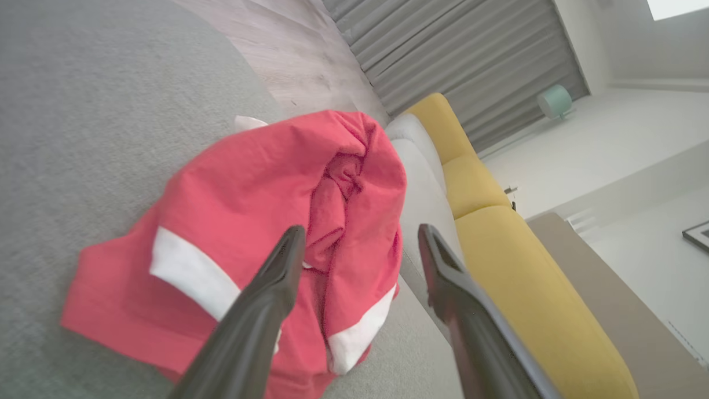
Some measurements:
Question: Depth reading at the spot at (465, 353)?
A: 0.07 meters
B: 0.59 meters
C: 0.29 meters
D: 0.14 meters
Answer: A

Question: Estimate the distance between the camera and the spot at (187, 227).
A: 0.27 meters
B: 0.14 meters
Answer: B

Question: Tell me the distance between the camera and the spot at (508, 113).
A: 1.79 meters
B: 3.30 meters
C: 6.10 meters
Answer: B

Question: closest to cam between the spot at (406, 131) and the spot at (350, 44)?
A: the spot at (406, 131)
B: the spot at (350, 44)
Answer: A

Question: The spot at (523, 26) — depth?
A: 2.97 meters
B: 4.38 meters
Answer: A

